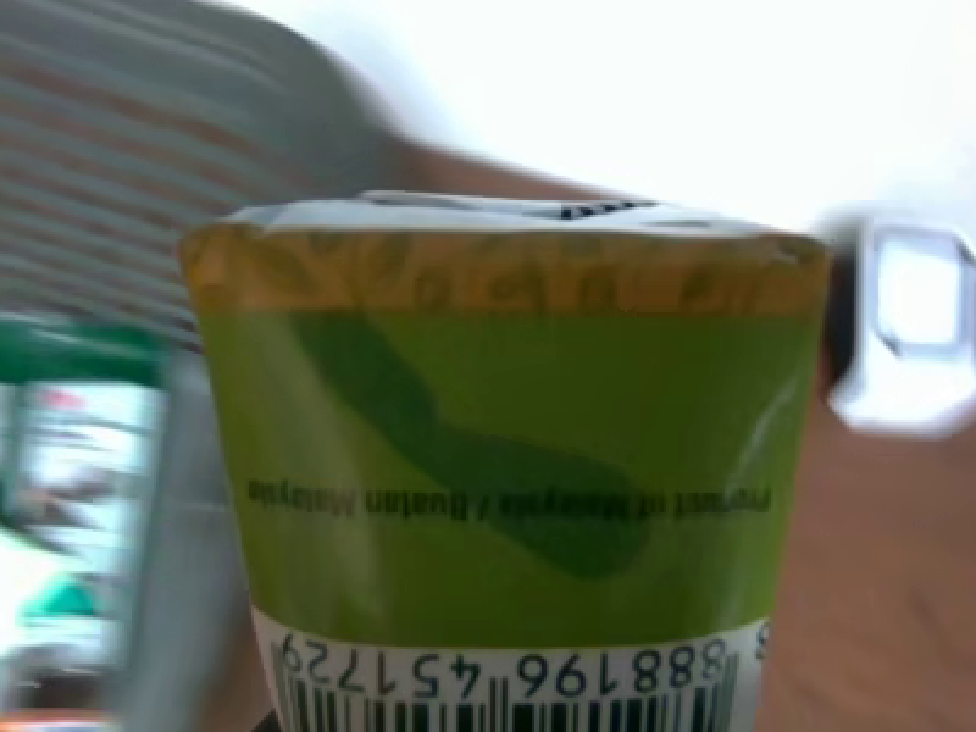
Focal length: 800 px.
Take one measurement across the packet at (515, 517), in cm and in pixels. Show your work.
Physical size ≈ 4.4 cm
Opposite edges: (237, 517), (786, 517)
Apparent size = 786 − 237 = 549 px
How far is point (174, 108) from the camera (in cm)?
30.5
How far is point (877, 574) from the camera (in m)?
0.54
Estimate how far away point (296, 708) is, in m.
0.07
